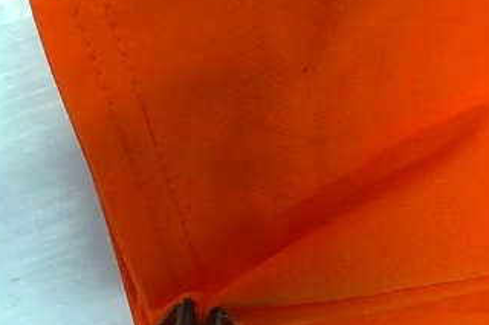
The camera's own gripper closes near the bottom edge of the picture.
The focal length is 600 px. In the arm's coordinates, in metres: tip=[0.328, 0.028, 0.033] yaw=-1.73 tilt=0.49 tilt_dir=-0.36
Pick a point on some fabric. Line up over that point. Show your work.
Fabric: pixel (396, 119)
Where the gripper would land: (197, 285)
Gap right in the picture ~ 0.053 m
Gap up in the picture ~ 0.045 m
Picture right, in the arm's axes = (cos(yaw), sin(yaw)) = (cos(-1.73), sin(-1.73)) = (-0.159, -0.987)
Picture up, in the arm's axes = (-sin(yaw), cos(yaw)) = (0.987, -0.159)
Move = gap right * picture right + gap up * picture up = 0.053 * (-0.159, -0.987) + 0.045 * (0.987, -0.159) = (0.036, -0.059) m
Goal = tip + move = (0.328, 0.028) + (0.036, -0.059) = (0.364, -0.031) m
Length of the move = sqrt(0.036**2 + (-0.059)**2) = 0.069 m
Lined up already (within 0.02 m)? 0.069 >= 0.02, so no
